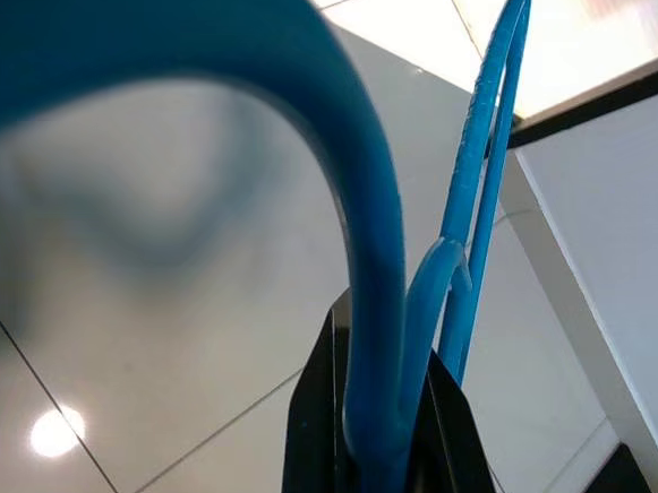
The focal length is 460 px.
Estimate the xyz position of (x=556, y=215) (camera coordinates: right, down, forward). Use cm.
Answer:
(46.7, -6.4, 94.1)

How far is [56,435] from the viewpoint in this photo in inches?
24.50

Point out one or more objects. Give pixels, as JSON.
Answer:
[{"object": "blue plastic hanger", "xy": [375, 269]}]

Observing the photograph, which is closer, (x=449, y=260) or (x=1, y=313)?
(x=449, y=260)

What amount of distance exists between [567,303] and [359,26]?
723 millimetres

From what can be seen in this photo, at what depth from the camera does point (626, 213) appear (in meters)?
0.824

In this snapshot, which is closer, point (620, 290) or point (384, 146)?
point (384, 146)

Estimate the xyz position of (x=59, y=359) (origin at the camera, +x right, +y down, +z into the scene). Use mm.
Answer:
(-382, 159, 643)

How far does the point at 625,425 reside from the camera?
3.356 ft

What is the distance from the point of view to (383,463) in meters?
0.067

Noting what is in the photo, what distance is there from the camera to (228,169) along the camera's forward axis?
2.656 feet

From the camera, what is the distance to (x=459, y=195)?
108mm

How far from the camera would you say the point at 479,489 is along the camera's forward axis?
0.065 m

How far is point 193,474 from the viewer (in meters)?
0.689

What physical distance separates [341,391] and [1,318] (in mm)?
716

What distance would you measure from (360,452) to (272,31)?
58mm

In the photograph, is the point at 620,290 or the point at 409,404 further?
the point at 620,290
